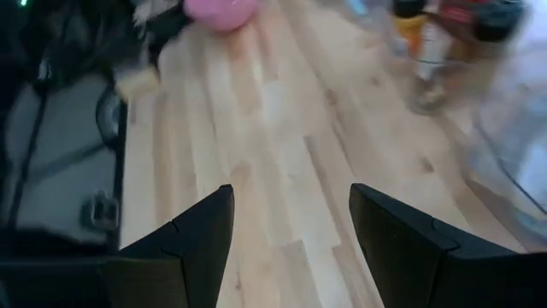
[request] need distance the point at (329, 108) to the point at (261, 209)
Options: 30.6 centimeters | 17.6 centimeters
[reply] 17.6 centimeters
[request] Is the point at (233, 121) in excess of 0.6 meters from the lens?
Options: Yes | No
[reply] No
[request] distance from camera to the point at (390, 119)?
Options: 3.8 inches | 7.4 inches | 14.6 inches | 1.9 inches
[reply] 14.6 inches
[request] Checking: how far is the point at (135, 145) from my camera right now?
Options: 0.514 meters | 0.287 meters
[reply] 0.514 meters
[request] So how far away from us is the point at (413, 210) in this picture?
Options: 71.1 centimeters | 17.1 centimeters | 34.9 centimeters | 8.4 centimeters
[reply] 8.4 centimeters
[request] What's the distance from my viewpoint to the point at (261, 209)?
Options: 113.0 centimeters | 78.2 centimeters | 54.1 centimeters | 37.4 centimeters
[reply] 37.4 centimeters
